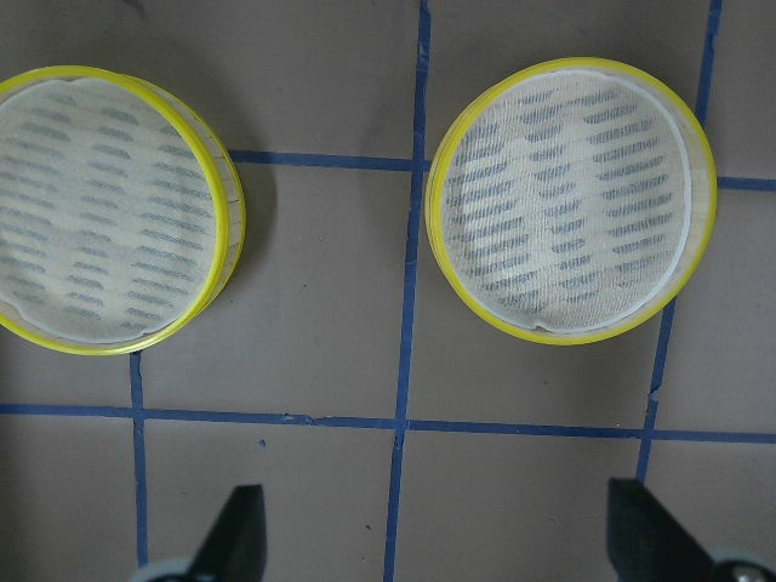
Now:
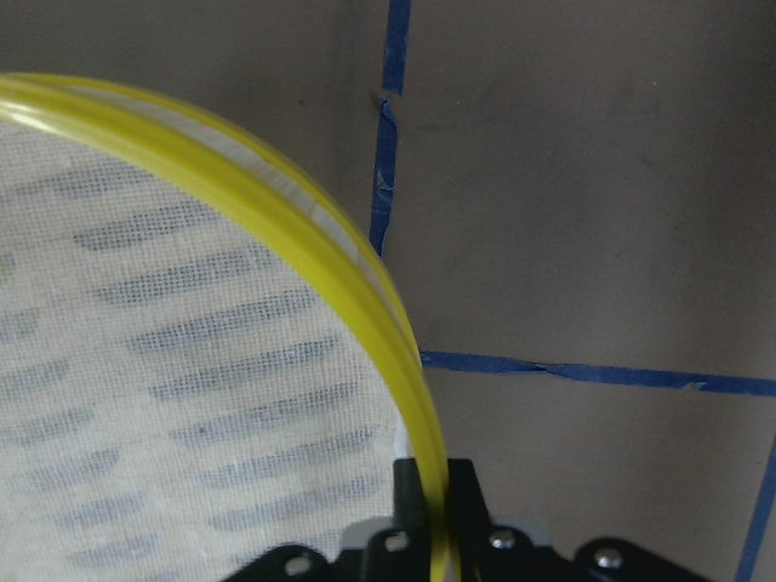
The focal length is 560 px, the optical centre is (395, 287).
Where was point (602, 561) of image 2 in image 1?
on the gripper
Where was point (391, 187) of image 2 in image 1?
[427, 53]
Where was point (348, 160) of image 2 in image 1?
[402, 37]
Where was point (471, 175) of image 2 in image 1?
[476, 44]
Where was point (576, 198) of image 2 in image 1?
[540, 56]
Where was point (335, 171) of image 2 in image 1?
[394, 45]
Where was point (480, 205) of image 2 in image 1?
[482, 63]
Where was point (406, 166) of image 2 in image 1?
[437, 40]
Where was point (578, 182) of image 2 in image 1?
[541, 46]
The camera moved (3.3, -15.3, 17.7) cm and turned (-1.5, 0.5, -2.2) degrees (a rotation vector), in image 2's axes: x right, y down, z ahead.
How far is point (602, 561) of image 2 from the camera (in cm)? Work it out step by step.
Same point in image 1: it moves with the camera, so can't triangulate
Depth by eye ≈ 10.4 cm
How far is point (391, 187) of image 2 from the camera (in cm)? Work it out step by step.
Same point in image 1: (427, 53)
Lens distortion: small
Without the rotation = (427, 53) rotated by (1.5, -0.5, 2.2) degrees = (432, 37)
Parallax in y = 37 - 187 = -150 px
Pixels from centre = 37 - 287 = -250 px
Depth = (focal length * move down - pixels from centre * move ahead) / parallax = (560 * (-15.3) - (-250) * 17.7) / (-150) = (-8568 - (-4425)) / (-150) = -4143 / (-150) = 27.6 cm
